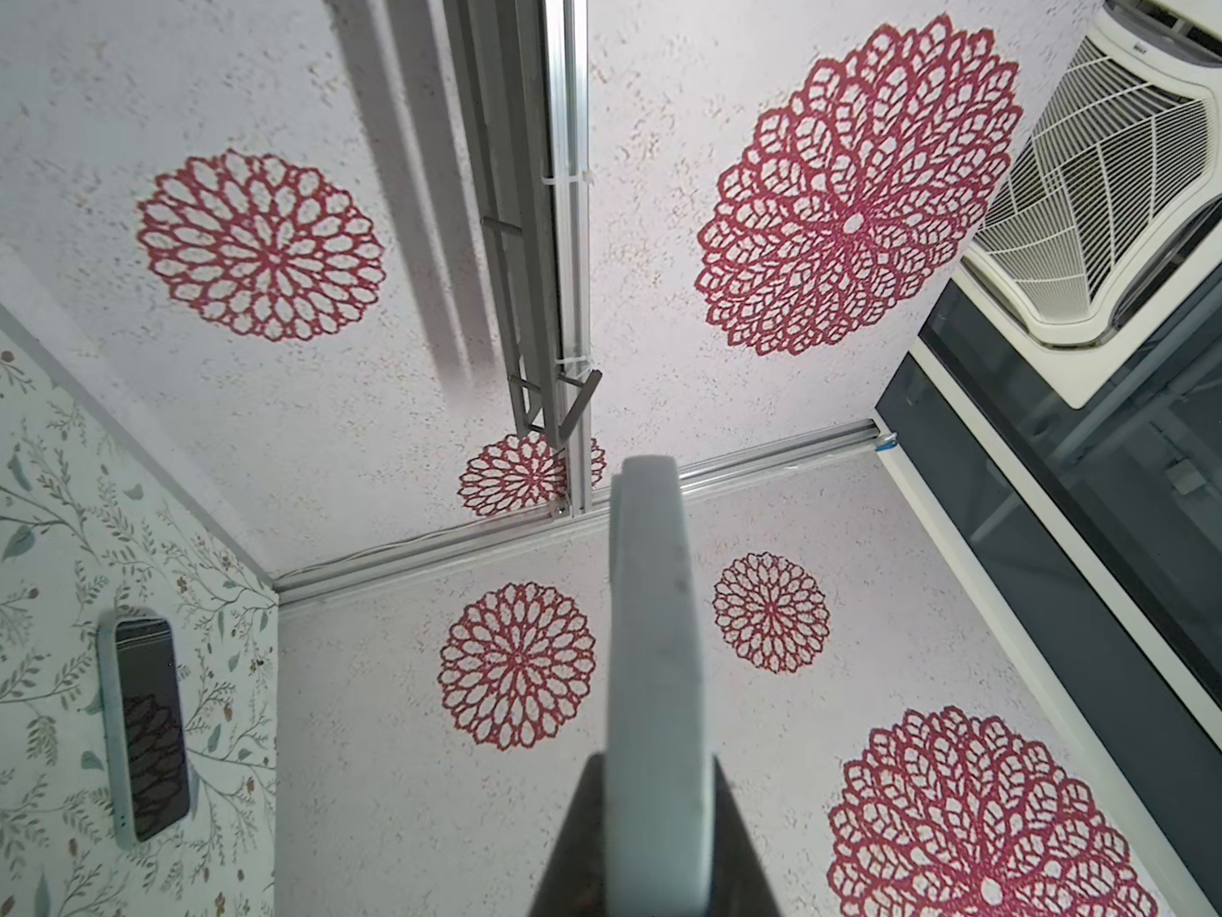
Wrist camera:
width (the phone @ (132, 637)) (centimeters) ... 5.9
